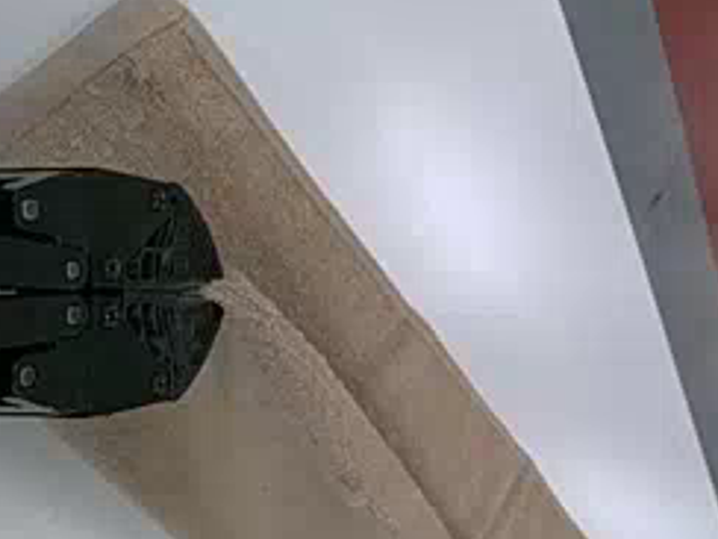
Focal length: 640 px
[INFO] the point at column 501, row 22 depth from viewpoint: 16.6 in.
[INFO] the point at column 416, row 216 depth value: 15.8 in.
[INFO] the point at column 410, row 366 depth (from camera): 15.8 in.
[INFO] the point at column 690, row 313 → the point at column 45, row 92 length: 105.7 in.
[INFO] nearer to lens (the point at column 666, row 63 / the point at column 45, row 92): The point at column 45, row 92.
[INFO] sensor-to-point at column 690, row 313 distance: 98.0 in.
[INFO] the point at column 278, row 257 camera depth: 13.2 in.
